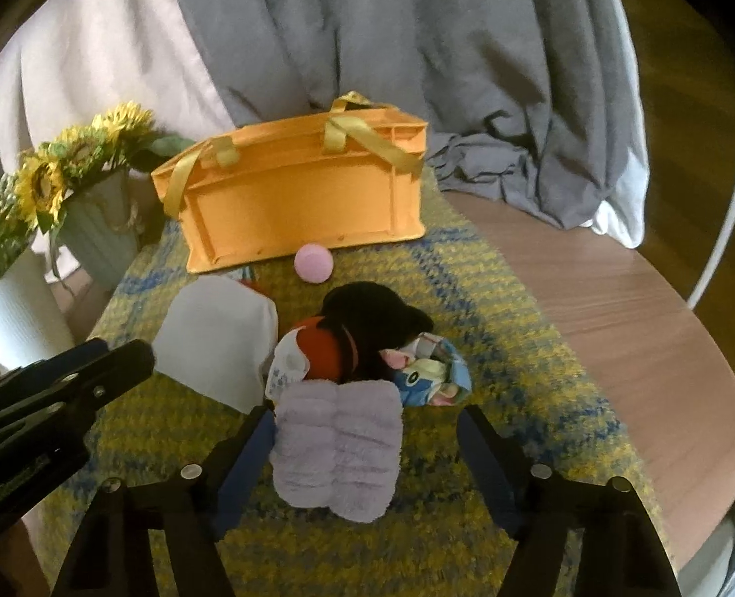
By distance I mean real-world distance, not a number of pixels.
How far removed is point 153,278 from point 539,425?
45.8cm

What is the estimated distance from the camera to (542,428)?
0.169 meters

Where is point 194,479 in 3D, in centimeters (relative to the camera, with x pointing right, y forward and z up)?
(-4.6, 6.0, -4.6)

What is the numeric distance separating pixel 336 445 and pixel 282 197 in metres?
0.261

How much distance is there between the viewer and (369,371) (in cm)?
16.6

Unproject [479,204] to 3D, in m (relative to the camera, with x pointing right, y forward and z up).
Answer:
(0.183, 0.462, 0.157)

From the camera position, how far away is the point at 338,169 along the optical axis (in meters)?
0.288

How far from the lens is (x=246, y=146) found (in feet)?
0.811

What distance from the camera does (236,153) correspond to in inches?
9.61

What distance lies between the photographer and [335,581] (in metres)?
0.108

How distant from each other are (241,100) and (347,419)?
1.749 ft

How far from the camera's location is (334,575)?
0.365 feet

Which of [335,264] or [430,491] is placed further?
[335,264]

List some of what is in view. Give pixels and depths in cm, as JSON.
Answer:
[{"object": "orange crate", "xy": [301, 209], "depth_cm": 31.3}, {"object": "folded lilac fluffy cloth", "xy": [341, 452], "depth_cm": 11.0}, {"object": "printed blue pouch", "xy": [435, 378], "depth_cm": 17.9}, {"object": "pink ball", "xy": [314, 264], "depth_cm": 28.8}, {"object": "black plush", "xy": [371, 308], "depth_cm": 19.8}]

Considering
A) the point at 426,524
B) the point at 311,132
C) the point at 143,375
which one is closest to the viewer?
the point at 143,375

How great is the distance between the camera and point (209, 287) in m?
0.172

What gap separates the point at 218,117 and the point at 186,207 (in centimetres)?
28.0

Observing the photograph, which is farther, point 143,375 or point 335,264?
point 335,264
